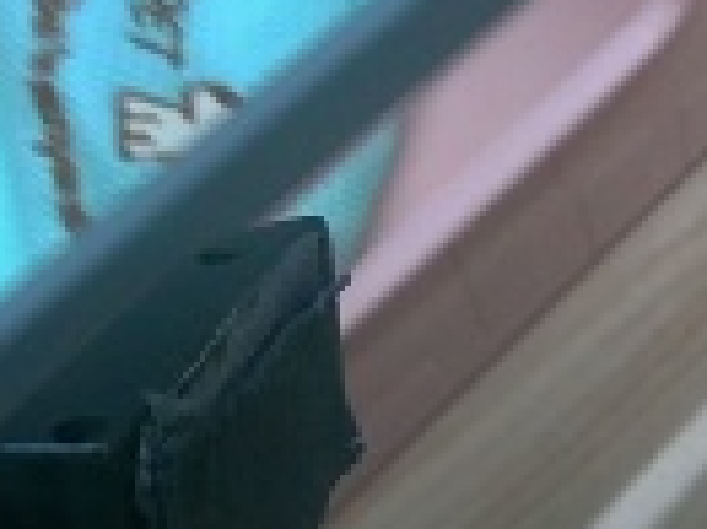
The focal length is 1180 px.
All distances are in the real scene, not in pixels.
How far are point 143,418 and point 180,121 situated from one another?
0.459ft

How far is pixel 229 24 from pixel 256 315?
5.68 inches

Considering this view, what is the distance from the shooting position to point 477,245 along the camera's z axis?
0.175 metres

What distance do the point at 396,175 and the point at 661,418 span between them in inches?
2.68

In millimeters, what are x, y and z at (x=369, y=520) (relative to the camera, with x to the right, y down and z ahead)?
(3, 43, 200)

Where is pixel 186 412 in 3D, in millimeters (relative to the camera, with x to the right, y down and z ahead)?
(-10, 9, 79)

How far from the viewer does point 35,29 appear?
22.0 cm

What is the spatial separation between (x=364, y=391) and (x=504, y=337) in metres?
0.034

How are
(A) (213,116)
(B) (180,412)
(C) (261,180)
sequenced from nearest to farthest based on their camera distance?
(B) (180,412)
(C) (261,180)
(A) (213,116)

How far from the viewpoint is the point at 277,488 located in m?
0.092

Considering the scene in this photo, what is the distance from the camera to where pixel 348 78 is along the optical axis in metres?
0.131

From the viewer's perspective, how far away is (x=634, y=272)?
0.208 meters

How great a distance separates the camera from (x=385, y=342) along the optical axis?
17.5 centimetres

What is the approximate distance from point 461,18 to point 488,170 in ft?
0.103

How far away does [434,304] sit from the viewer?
17.8cm

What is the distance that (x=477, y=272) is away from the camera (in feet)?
0.592

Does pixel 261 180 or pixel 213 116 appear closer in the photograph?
pixel 261 180

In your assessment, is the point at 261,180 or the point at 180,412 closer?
the point at 180,412

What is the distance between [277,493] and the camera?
0.092m

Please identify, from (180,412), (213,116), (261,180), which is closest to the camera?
(180,412)

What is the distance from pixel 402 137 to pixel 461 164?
1.2 cm

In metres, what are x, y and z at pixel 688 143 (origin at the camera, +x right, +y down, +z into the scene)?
(0.059, -0.022, 0.204)
